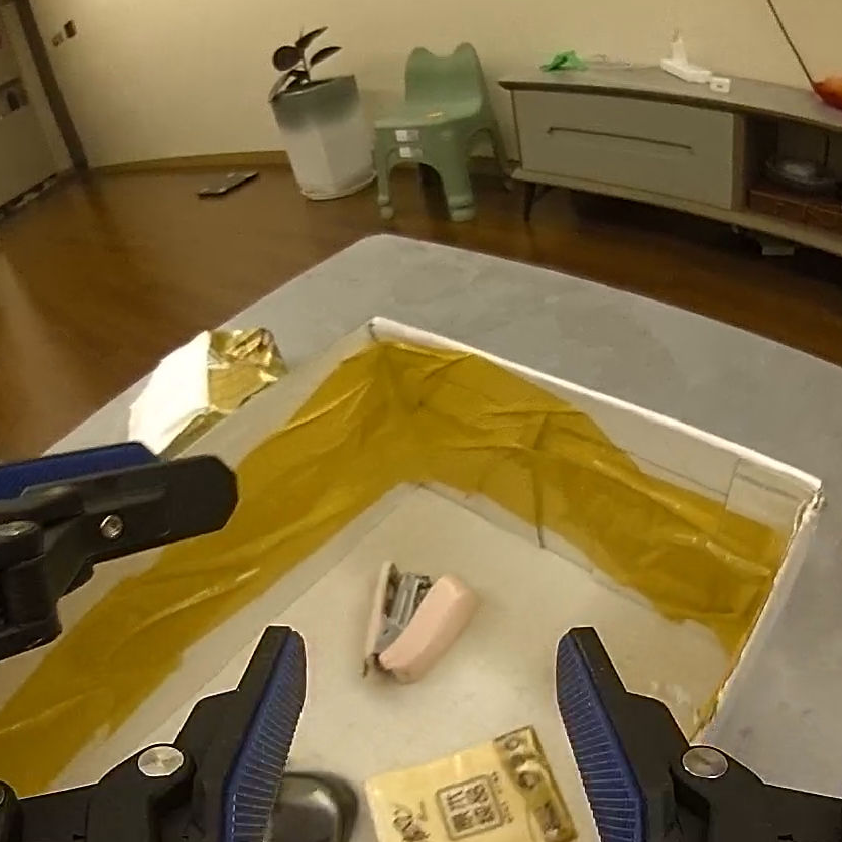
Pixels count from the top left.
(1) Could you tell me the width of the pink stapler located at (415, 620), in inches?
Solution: About 1.7 in
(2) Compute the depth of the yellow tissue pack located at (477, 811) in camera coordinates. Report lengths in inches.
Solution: About 8.5 in
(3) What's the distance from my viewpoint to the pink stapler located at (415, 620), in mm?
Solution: About 289 mm
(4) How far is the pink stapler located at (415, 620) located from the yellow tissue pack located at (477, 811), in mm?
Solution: About 99 mm
